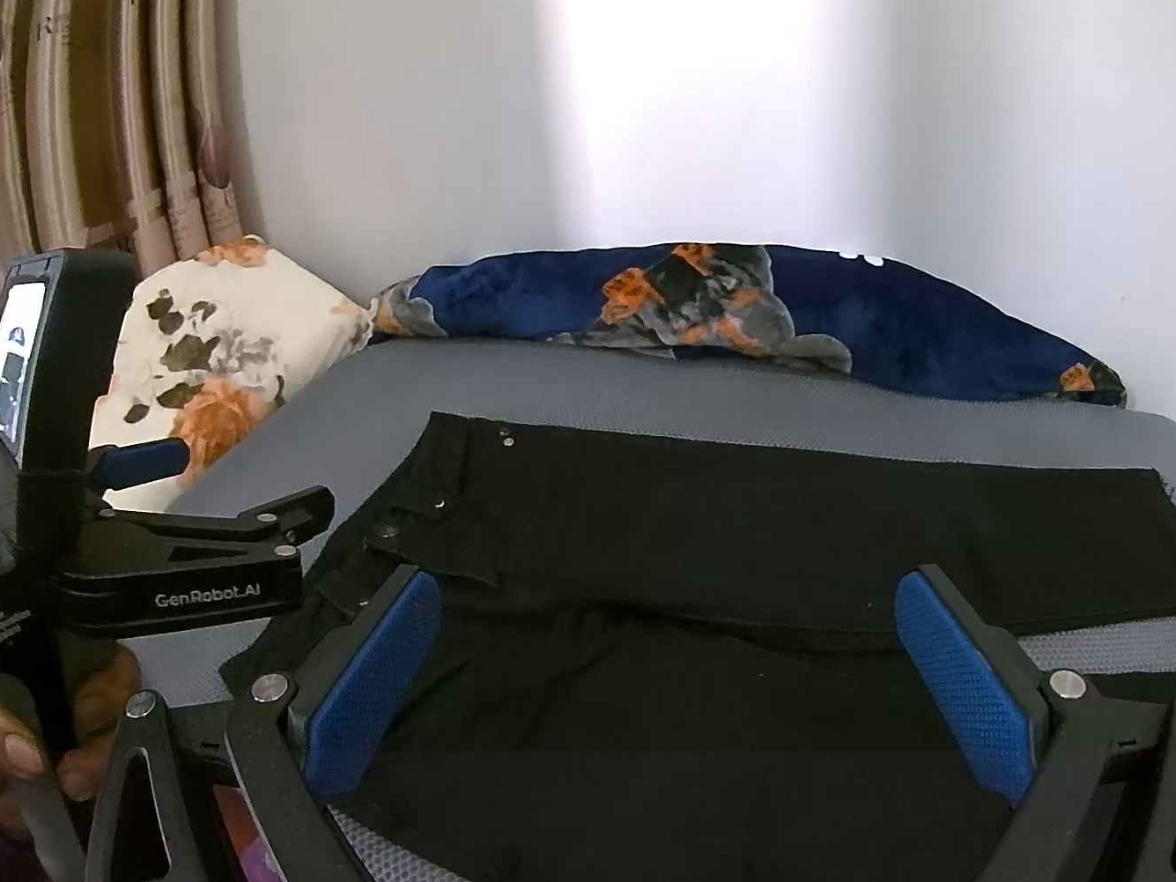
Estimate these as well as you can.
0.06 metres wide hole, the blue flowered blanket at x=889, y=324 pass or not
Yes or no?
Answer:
no
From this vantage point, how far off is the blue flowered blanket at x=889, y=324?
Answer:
54.3 centimetres
